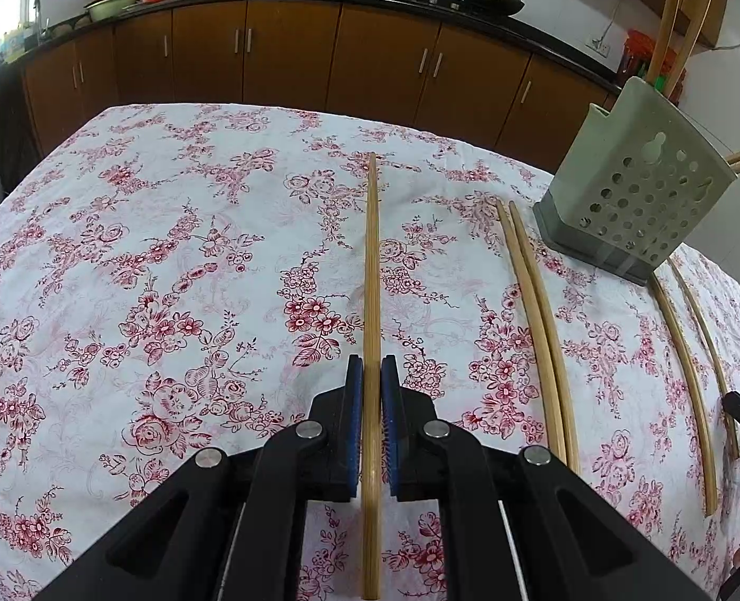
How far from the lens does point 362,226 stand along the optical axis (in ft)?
0.61

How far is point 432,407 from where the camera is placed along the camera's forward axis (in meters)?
0.09

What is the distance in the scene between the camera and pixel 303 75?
105.5 cm

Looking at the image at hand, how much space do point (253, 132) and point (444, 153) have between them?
0.551ft

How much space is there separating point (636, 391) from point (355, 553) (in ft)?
0.61

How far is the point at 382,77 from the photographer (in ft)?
3.47

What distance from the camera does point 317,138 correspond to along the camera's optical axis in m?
0.24

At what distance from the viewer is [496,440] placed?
122 millimetres

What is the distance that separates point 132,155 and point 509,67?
1.32 metres

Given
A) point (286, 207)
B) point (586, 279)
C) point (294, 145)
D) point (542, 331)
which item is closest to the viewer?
point (542, 331)

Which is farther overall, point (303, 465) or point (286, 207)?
point (286, 207)

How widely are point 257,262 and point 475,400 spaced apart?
122 millimetres

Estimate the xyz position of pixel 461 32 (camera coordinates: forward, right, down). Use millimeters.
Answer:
(870, 341, -988)

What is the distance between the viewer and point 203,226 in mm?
162

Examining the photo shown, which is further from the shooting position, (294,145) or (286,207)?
(294,145)

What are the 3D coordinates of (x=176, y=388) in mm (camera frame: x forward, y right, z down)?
(110, -77, 36)

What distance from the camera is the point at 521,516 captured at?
5.2cm

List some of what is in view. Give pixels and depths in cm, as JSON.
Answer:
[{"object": "chopstick", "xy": [372, 270], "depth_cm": 16.0}, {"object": "holder", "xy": [641, 191], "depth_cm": 15.6}]
